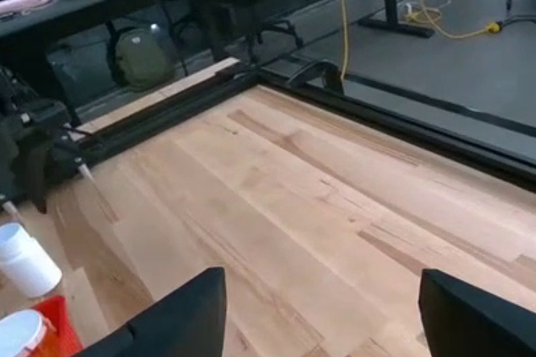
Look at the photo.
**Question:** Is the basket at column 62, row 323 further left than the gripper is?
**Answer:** yep

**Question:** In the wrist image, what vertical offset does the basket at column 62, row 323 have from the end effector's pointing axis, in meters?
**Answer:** 0.136 down

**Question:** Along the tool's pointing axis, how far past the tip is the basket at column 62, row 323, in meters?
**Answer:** 0.174

